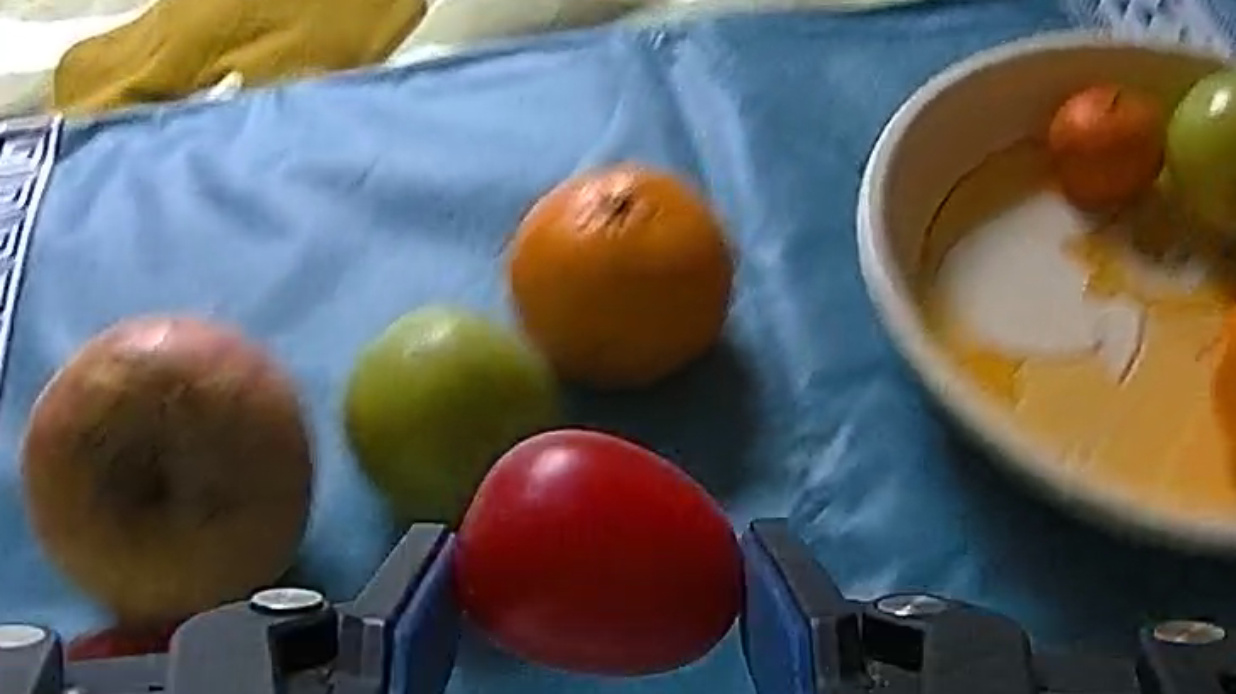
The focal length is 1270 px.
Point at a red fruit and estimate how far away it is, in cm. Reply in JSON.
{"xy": [591, 559], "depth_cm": 13.9}
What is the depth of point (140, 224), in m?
0.410
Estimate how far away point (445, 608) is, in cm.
13.2
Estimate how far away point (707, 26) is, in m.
0.468
